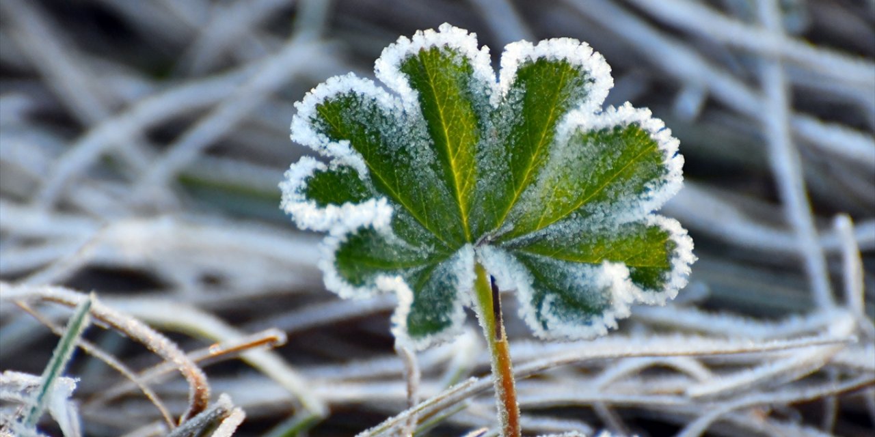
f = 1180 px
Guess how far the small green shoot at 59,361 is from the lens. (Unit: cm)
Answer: That's 9.5 centimetres.
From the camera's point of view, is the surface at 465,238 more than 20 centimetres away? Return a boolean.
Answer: false
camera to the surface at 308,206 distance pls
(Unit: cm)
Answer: It's 9.2 centimetres away.
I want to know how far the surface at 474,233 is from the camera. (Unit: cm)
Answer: The camera is 9.6 centimetres from the surface at 474,233.
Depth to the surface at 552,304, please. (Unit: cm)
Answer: It's about 9.5 centimetres away.
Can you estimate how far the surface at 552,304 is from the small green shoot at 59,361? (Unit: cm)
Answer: Around 4.0 centimetres.
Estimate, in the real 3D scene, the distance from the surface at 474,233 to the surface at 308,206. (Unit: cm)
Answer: Just about 1.4 centimetres.
